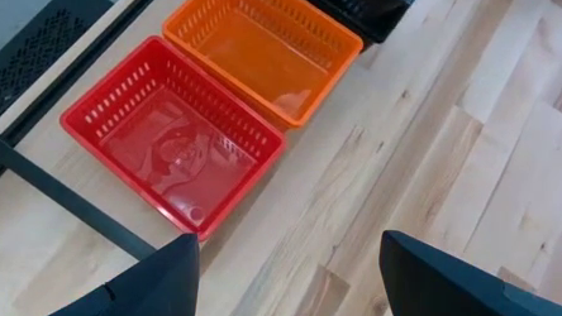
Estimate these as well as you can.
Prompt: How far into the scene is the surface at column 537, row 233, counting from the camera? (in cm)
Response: 48.7 centimetres.

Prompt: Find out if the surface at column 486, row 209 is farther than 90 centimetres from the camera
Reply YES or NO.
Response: NO.

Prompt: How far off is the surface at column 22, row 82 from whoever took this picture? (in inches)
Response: 27.8 inches.

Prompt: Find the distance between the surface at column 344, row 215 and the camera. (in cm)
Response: 45.1 centimetres.

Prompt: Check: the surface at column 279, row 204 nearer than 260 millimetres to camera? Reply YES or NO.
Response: NO.

